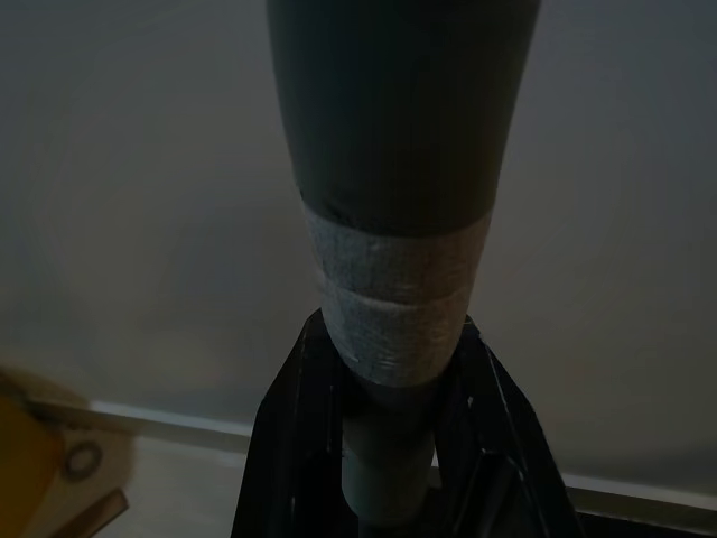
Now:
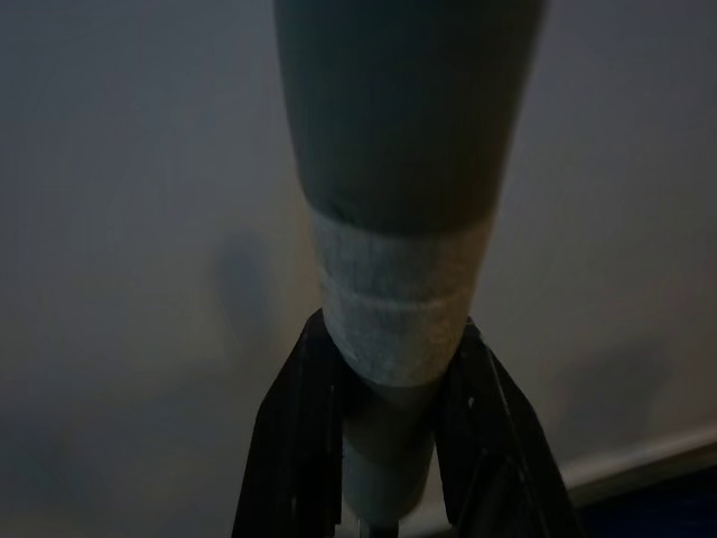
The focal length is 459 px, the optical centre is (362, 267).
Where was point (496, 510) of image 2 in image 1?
on the gripper
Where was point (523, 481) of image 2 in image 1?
on the gripper
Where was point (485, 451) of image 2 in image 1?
on the gripper
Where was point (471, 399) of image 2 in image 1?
on the gripper
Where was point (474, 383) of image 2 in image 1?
on the gripper
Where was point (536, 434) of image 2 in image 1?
on the gripper
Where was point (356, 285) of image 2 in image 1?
on the gripper
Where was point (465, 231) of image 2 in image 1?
on the gripper
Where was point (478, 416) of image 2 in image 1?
on the gripper
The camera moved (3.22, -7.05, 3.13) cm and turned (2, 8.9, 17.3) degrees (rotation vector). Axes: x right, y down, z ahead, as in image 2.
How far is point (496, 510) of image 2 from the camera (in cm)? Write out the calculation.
Match in image 1: it moves with the camera, so can't triangulate
Depth ≈ 6.7 cm
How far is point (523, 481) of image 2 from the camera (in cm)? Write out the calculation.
Match in image 1: it moves with the camera, so can't triangulate
Depth ≈ 6.3 cm
